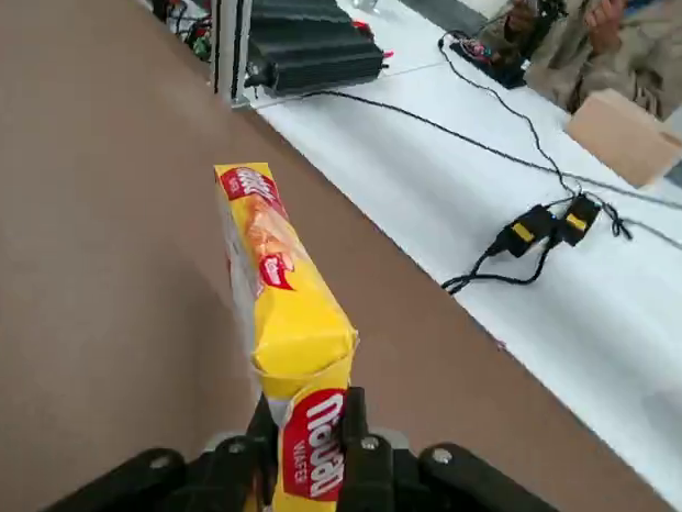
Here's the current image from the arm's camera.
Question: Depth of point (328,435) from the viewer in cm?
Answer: 12.9

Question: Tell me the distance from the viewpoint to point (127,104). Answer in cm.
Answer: 60.8

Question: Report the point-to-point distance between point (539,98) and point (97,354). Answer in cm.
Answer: 102.3

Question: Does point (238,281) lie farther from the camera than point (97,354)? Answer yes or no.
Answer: No.

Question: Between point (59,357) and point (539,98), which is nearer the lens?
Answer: point (59,357)

